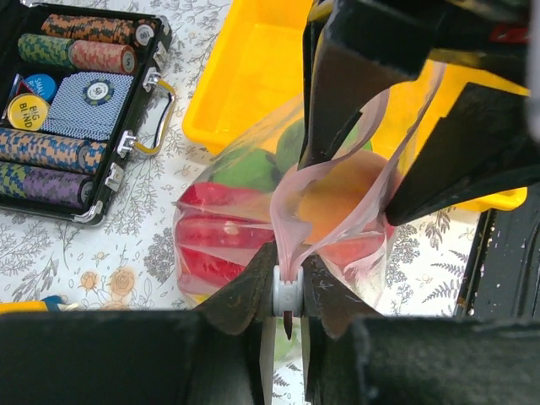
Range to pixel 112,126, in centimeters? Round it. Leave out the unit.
46
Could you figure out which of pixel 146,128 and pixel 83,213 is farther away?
pixel 146,128
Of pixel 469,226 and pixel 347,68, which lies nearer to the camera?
pixel 347,68
